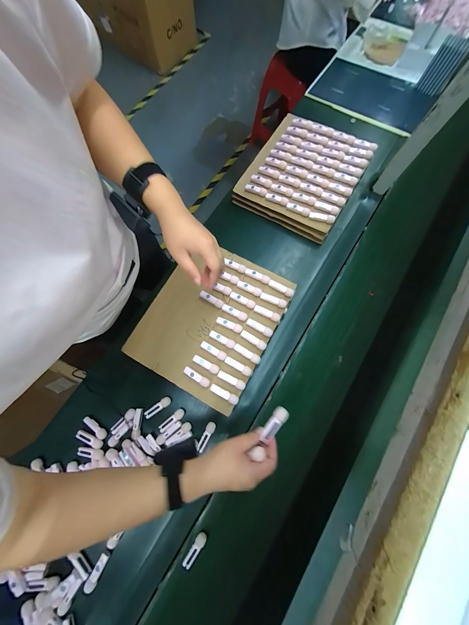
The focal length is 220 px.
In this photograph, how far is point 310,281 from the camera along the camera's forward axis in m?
0.60

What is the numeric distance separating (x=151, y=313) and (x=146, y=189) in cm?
30.8

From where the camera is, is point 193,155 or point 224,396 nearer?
point 224,396

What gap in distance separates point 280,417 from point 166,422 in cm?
28.2

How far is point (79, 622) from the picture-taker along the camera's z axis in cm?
43.1

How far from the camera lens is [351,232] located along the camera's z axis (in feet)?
2.06

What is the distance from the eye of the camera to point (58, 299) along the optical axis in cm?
24.0

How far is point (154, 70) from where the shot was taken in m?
1.77

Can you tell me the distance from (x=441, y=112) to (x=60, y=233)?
706 millimetres

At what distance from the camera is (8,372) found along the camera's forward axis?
0.677 ft

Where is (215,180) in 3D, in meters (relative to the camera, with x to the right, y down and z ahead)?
(-0.139, -0.951, 1.575)

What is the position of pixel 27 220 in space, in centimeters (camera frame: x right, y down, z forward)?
(-18.4, -8.2, 19.4)

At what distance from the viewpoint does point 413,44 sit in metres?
0.75

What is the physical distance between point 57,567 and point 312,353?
0.72 metres

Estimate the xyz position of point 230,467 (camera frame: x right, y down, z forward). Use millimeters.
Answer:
(-6, 230, 324)

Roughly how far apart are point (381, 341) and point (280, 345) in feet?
2.23

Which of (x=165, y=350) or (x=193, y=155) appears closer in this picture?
(x=165, y=350)

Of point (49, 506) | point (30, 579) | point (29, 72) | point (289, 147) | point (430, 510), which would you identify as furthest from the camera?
point (289, 147)

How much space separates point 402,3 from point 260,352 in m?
1.50

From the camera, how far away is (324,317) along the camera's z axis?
1.916 feet

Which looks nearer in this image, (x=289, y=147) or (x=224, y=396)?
(x=224, y=396)

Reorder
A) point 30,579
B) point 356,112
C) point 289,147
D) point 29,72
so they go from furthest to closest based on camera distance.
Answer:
point 356,112 → point 289,147 → point 30,579 → point 29,72

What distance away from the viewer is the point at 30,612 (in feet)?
1.38
